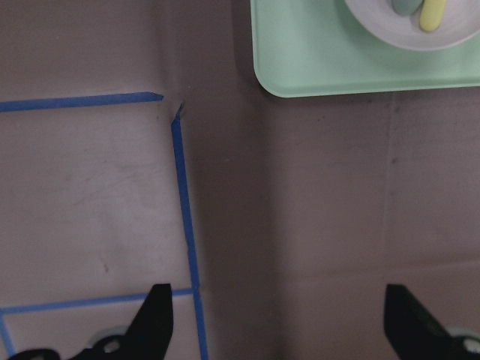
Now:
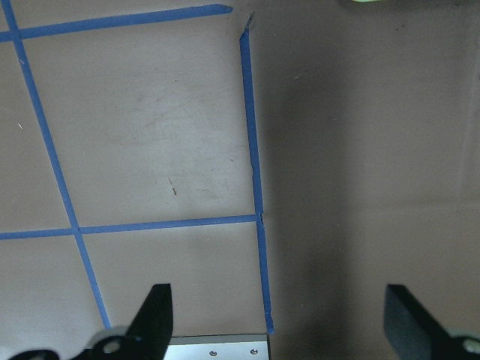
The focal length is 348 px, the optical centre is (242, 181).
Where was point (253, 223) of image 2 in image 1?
[190, 296]
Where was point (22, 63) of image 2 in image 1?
out of view
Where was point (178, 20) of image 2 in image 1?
[107, 105]
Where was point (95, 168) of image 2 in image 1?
[18, 247]
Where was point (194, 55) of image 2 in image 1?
[125, 138]
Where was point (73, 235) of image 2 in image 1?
out of view
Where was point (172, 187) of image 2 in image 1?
[104, 264]
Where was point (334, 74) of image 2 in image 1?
[263, 157]
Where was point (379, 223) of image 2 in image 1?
[310, 291]
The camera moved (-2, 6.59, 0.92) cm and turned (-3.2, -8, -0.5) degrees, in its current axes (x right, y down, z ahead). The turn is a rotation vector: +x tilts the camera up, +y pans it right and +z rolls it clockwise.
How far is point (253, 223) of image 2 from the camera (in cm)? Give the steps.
Same point in image 1: (190, 296)
Lens distortion: small
Without the rotation = (190, 296) rotated by (3.2, 8, 0.5) degrees = (239, 273)
Parallax in y = 273 - 223 = 50 px
Pixels from centre = 273 - 181 = 92 px
Depth = (focal length · move down - pixels from centre · move ahead) / parallax = (348 · 6.59 - 92 · 0.92) / 50 = (2293.32 - 84.64) / 50 = 2208.68 / 50 = 44.2 cm
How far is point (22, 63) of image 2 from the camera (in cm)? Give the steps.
Same point in image 1: out of view, so can't triangulate
Estimated depth ≈ 37.6 cm
